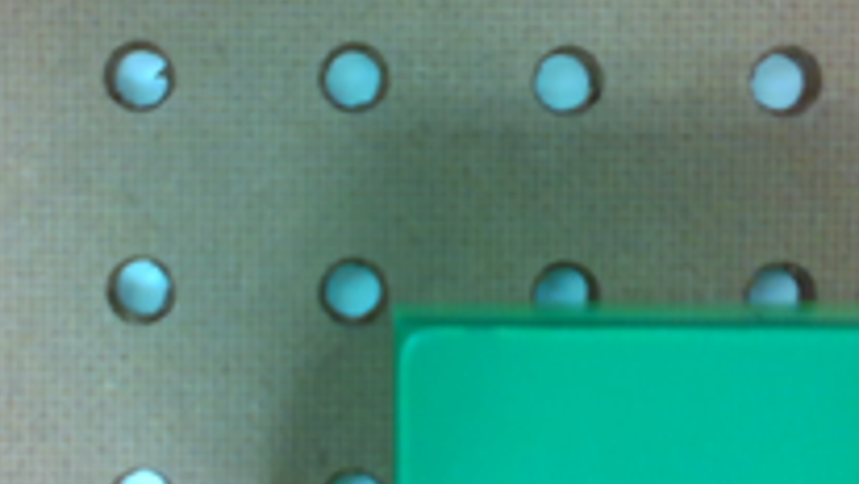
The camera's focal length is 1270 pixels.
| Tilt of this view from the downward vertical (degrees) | 4 |
